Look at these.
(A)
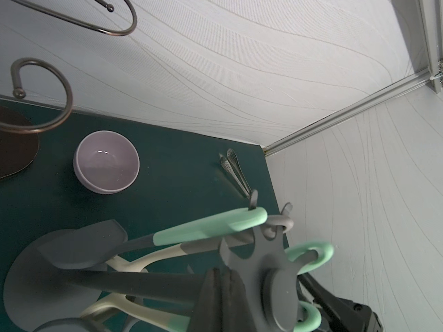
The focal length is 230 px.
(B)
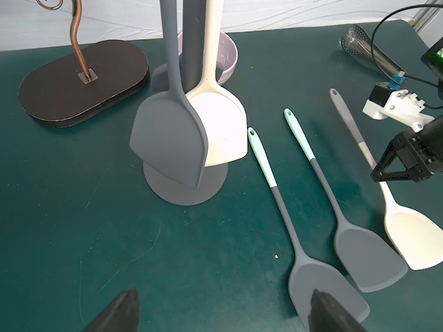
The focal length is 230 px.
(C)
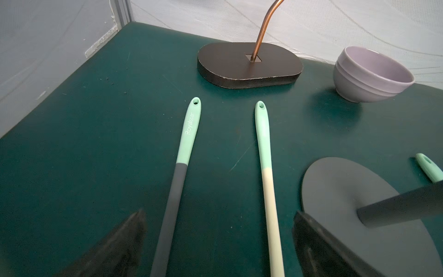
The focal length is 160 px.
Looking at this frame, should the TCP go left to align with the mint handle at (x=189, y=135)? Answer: yes
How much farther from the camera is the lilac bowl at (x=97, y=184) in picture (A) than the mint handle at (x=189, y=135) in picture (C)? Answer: 250 millimetres
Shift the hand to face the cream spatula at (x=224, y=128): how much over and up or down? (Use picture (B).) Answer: 1 millimetre to the right, 14 millimetres up
